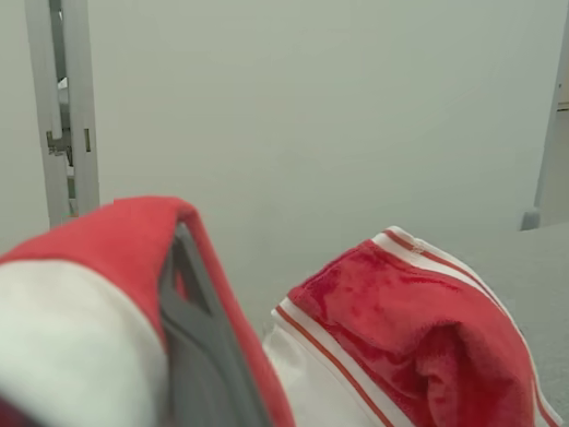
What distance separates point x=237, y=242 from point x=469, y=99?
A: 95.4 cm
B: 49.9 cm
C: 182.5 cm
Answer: B
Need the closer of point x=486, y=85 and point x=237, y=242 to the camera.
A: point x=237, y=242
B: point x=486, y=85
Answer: A
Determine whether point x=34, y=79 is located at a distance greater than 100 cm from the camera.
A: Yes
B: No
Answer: B
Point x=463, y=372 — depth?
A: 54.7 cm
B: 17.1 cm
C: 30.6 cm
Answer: C
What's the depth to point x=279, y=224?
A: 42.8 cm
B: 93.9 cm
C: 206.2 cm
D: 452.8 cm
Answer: B
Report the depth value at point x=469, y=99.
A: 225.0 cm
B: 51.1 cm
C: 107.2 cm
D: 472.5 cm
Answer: C
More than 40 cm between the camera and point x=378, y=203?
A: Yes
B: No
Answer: A
